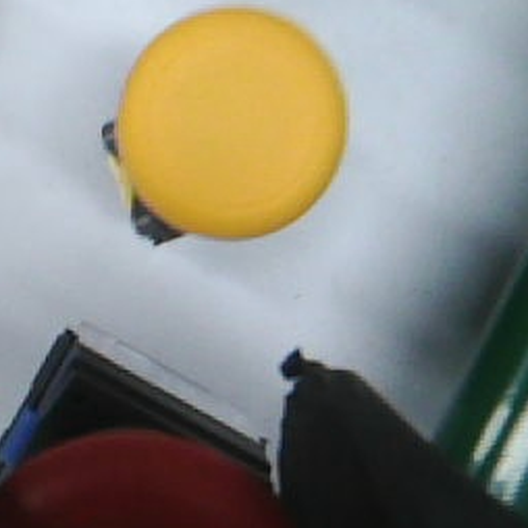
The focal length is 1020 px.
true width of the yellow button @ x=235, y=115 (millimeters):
38
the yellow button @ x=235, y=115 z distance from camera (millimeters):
167
